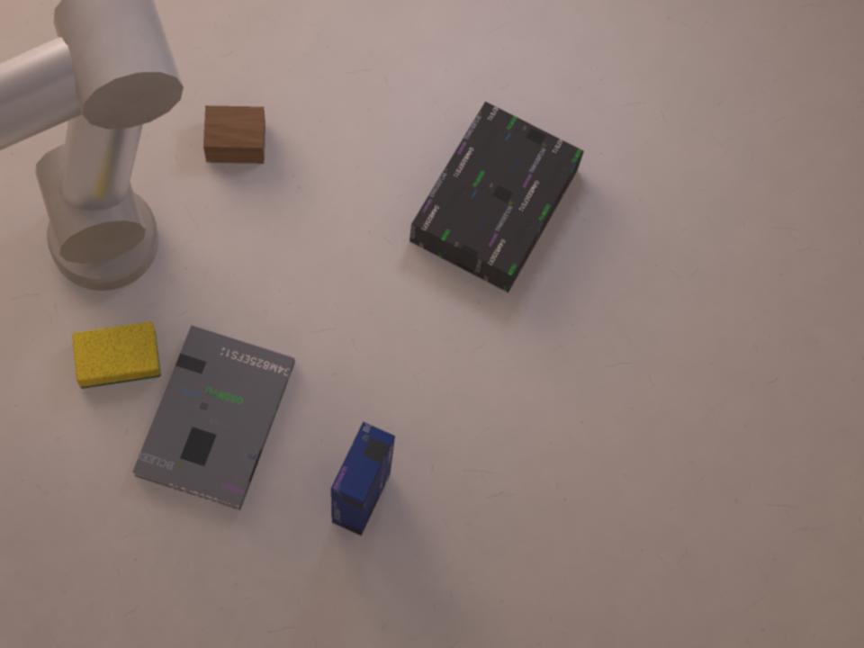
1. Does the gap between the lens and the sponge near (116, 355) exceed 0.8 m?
Yes
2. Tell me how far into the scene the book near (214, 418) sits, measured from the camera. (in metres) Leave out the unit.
1.87
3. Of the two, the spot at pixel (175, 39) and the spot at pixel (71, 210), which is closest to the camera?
spot at pixel (71, 210)
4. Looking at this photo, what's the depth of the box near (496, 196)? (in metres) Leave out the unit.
1.96
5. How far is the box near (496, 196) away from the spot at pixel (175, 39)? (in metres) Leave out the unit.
0.52
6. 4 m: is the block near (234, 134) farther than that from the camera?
No
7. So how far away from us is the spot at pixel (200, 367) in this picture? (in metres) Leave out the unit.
1.89
